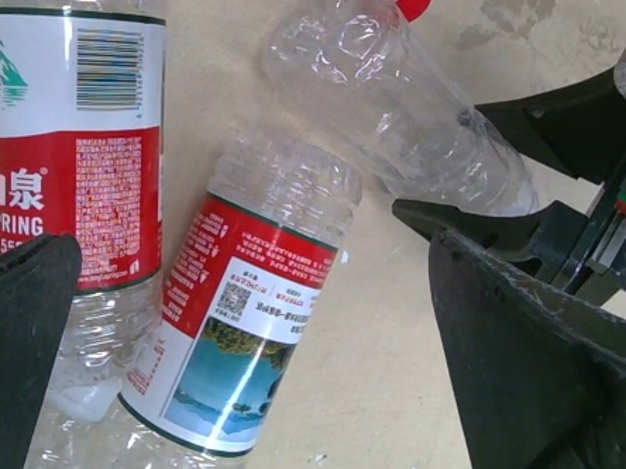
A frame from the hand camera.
If the tall red-labelled bottle at [75, 152] and the short red-labelled bottle at [244, 320] swapped places, which way would the tall red-labelled bottle at [75, 152] have to move across the image, left or right?
right
A vertical line sweeps across the photo from right to left. Which does it reach last, the tall red-labelled bottle at [75, 152] or the short red-labelled bottle at [244, 320]?
the tall red-labelled bottle
